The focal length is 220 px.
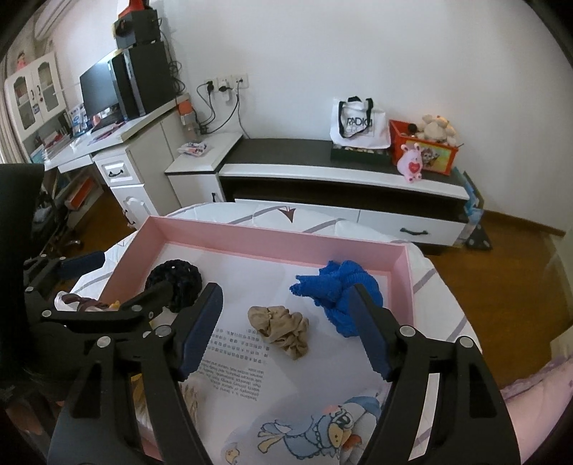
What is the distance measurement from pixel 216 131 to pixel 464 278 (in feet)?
6.043

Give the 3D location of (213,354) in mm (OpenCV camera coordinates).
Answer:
(-68, 119, 185)

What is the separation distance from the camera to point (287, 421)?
5.48 inches

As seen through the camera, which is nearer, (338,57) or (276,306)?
(276,306)

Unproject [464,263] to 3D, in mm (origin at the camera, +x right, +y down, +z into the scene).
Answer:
(1154, 199, 1057)

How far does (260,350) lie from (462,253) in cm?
151.2

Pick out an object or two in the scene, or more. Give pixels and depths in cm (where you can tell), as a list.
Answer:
- cartoon bird (322, 429)
- beige scrunchie (281, 331): 17.2 cm
- dark navy knitted scrunchie (179, 281): 21.7 cm
- pink box (251, 241): 24.5 cm

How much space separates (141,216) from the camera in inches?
47.41

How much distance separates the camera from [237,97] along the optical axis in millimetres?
1122

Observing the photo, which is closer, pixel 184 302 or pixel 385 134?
pixel 184 302

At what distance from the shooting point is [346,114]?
973 mm

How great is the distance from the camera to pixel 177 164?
3.692 feet

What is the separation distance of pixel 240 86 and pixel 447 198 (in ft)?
4.250

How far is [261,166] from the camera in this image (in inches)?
42.32

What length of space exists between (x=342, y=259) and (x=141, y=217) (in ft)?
4.550

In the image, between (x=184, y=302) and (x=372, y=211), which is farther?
(x=372, y=211)

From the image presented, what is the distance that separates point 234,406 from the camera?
0.150 meters

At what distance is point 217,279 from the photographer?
243 millimetres
